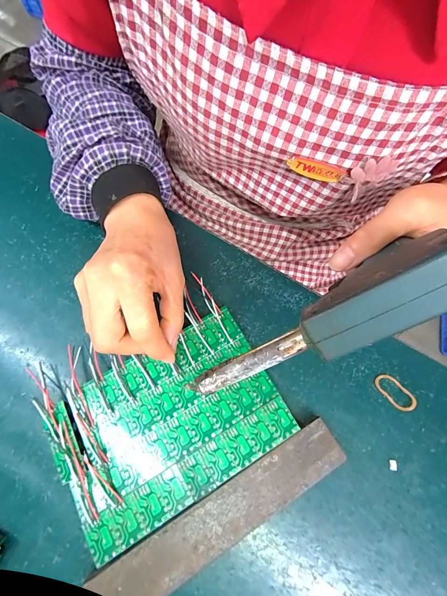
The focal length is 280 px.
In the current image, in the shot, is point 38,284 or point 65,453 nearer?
point 65,453

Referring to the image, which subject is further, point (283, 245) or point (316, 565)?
point (283, 245)

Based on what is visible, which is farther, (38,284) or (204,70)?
(38,284)

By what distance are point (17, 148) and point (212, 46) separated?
289mm

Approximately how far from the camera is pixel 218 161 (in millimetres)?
244

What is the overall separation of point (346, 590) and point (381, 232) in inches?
9.72

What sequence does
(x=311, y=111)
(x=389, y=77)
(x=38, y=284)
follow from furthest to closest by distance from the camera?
1. (x=38, y=284)
2. (x=311, y=111)
3. (x=389, y=77)

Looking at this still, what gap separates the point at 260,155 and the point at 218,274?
0.112 meters

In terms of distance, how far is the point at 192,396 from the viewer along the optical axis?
22.6 cm

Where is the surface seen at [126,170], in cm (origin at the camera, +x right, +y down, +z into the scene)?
(-8.5, -11.2, 24.5)

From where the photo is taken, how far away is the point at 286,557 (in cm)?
20.1

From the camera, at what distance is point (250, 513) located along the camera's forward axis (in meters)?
0.197

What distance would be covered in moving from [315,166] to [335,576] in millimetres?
291

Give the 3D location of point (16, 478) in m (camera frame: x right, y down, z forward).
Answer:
(-0.161, 0.140, 0.216)

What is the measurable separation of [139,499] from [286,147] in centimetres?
27.1

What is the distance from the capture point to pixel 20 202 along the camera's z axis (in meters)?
0.302

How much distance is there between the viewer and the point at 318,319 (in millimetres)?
144

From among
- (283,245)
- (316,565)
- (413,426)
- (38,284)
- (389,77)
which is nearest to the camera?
(389,77)

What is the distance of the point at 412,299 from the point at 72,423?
24.5 centimetres

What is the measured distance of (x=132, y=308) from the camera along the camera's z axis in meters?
0.185

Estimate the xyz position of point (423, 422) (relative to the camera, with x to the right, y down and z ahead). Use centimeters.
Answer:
(16.6, 10.4, 23.2)

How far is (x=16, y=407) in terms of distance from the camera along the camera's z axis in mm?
234

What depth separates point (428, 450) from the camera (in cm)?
22.6
